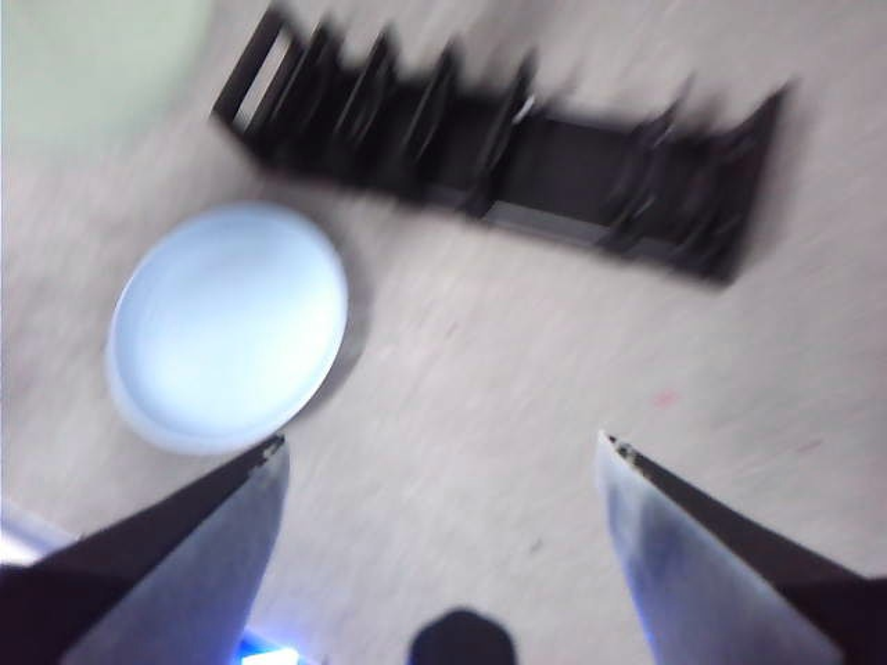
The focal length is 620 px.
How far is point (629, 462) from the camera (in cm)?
10.0
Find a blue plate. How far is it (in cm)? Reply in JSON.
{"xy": [229, 324], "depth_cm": 51.1}
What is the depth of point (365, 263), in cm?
50.6
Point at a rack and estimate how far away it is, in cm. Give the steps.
Position in the image: (514, 153)
Endpoints: (242, 56), (759, 187)
Size in pixels = √((759 − 242)² + (187 − 56)²) = 533 px
True size ≈ 40.2 cm
Depth = focal length × true size / size in pixels = 620 × 40.2 / 533 = 46.8 cm
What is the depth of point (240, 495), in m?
0.087
